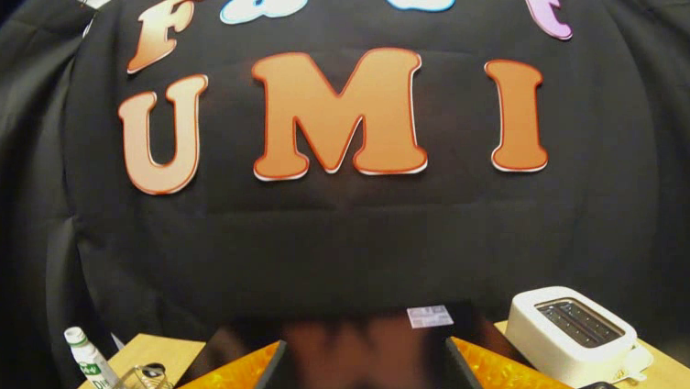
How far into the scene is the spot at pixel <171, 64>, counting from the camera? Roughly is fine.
60 cm
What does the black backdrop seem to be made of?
It seems to be made of fabric.
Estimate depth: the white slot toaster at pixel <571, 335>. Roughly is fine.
24 cm
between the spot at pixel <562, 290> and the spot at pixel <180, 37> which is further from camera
the spot at pixel <180, 37>
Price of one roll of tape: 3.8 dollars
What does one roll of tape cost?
3.8 dollars
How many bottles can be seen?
There is one bottle in view.
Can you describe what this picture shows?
Large cut-out letters hang on a black cloth behind a dark surface, with a white appliance on the right, a small bottle on the left and two orange gripper fingers at the bottom.
